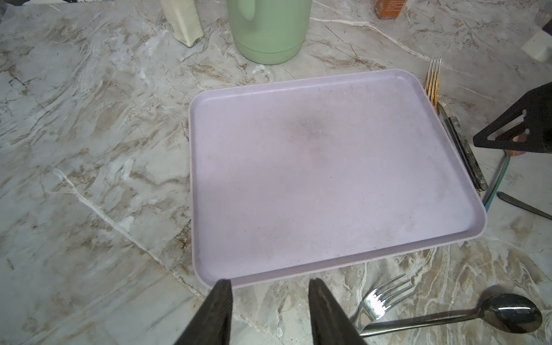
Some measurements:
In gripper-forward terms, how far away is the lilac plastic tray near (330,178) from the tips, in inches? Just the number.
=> 7.0
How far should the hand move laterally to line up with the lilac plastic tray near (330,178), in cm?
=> right: 8.1
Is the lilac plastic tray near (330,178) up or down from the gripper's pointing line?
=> down
